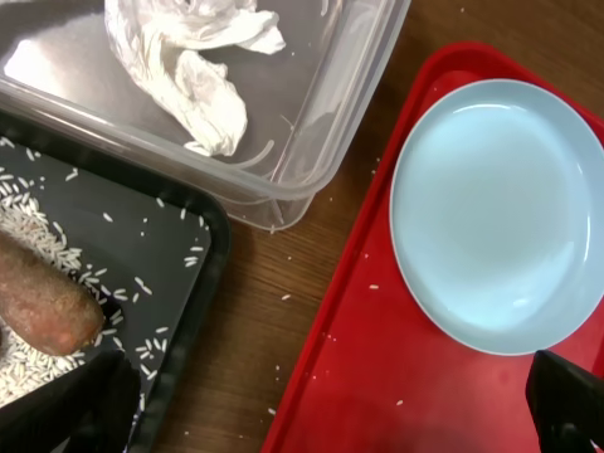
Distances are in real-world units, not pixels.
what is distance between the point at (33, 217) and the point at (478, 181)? It comes to 27.1 cm.
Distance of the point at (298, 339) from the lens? I'd estimate 25.3 cm.
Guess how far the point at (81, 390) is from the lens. It's 7.9 cm away.
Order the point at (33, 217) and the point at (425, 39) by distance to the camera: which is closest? The point at (33, 217) is nearer the lens.
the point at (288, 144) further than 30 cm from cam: No
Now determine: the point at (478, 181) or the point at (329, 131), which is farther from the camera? The point at (478, 181), it's more distant.
